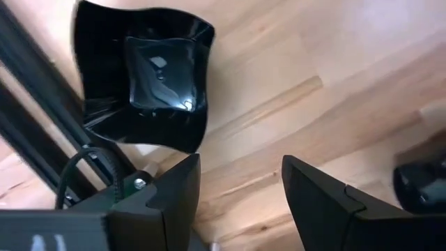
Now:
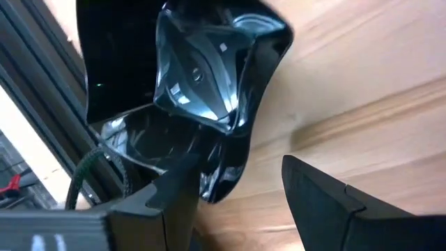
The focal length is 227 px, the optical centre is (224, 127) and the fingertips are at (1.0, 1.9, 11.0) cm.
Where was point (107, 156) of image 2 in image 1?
[92, 155]
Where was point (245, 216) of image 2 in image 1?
[207, 187]
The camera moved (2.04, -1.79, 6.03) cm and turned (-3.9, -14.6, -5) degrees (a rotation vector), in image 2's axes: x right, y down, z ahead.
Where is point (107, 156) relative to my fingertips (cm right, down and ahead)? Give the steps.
Same point in image 1: (92, 155)
Lens distortion: small
Without the rotation = (92, 155) rotated by (3.9, 14.6, 5) degrees = (160, 129)
Shift in x = 160 - 107 = 53 px
Pixels from centre = 160 - 224 = -64 px
Depth = (focal length * move right - pixels from centre * move ahead) / shift = (227 * 2.04 - (-64) * 6.03) / 53 = (463.08 - (-385.92)) / 53 = 849 / 53 = 16.0 cm
Right of the camera = (x - centre x) * depth / focal length = (107 - 224) * 16.0 / 227 = -8.2 cm
Down from the camera = (y - centre y) * depth / focal length = (156 - 127) * 16.0 / 227 = 2.0 cm
Offset = (right, down, depth) - fingertips = (-8.2, 2.0, 16.0) - (1.0, 1.9, 11.0) = (-9.2, 0.1, 5.0) cm
Between the fingers? no
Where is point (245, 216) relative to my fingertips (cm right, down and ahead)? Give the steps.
Same point in image 1: (207, 187)
Lens distortion: small
Without the rotation = (207, 187) rotated by (3.9, 14.6, 5) degrees = (261, 172)
Shift in y = 172 - 216 = -44 px
Pixels from centre = 172 - 127 = 45 px
Depth = (focal length * move down - pixels from centre * move ahead) / shift = (227 * (-1.79) - 45 * 6.03) / (-44) = (-406.33 - 271.35) / (-44) = -677.68 / (-44) = 15.4 cm
Right of the camera = (x - centre x) * depth / focal length = (245 - 224) * 15.4 / 227 = 1.4 cm
Down from the camera = (y - centre y) * depth / focal length = (216 - 127) * 15.4 / 227 = 6.0 cm
Offset = (right, down, depth) - fingertips = (1.4, 6.0, 15.4) - (1.0, 1.9, 11.0) = (0.4, 4.1, 4.4) cm
Between the fingers? no
